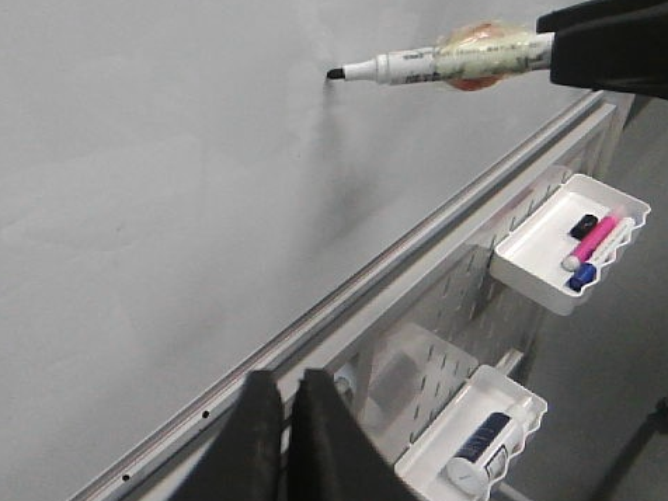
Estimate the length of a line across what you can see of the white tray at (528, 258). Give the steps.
Actual span ≈ 8.8 cm
Edge pixels: (535, 212), (607, 270)
Span in the image = √((607 - 535)² + (270 - 212)²) = 92 px
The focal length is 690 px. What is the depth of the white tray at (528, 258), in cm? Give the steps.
Depth = focal length × actual span / span in the image = 690 × 8.8 / 92 = 66.0 cm
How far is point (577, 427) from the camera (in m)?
1.250
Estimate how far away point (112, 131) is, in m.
0.226
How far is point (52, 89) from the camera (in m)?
0.202
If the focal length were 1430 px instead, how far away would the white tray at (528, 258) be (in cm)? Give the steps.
Depth = focal length × actual span / span in the image = 1430 × 8.8 / 92 = 136.8 cm
